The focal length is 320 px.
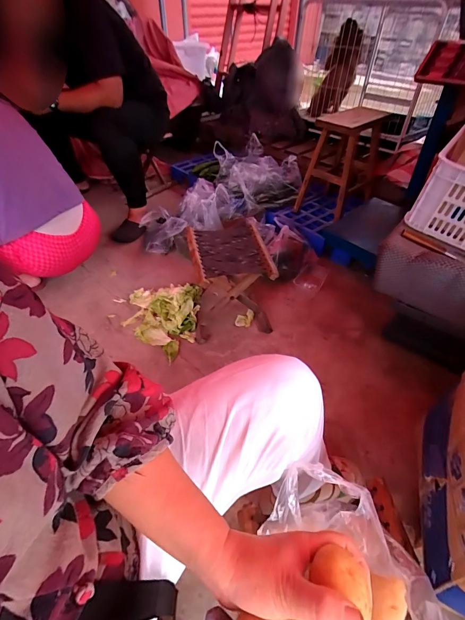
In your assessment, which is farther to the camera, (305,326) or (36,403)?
(305,326)

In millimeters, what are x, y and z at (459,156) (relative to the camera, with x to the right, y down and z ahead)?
(498, -337, 697)

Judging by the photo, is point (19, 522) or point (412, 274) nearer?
point (19, 522)

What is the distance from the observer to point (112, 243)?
195.6 cm

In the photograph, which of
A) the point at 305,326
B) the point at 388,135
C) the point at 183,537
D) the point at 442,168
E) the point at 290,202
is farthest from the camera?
the point at 388,135

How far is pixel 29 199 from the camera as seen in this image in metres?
1.373

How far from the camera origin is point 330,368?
43.49 inches

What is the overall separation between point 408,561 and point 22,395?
0.493 metres

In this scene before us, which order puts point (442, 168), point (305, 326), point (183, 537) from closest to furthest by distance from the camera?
point (183, 537) < point (442, 168) < point (305, 326)

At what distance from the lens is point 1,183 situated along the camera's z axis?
1335 mm

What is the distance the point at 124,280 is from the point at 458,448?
1392 mm

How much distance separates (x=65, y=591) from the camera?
0.806 ft

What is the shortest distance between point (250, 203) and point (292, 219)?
289mm

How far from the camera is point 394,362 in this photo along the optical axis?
107.6 centimetres

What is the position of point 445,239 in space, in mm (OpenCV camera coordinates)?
(551, -182, 824)

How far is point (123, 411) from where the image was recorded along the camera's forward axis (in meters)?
0.326

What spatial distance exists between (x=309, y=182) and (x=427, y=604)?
6.295ft

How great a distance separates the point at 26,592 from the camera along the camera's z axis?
0.756ft

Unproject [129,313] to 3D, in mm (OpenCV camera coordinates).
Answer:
(-431, 14, 1333)

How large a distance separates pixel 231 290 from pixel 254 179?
1339 mm

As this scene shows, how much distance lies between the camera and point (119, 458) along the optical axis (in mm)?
295

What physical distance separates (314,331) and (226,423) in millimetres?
928

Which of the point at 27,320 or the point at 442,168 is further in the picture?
the point at 442,168
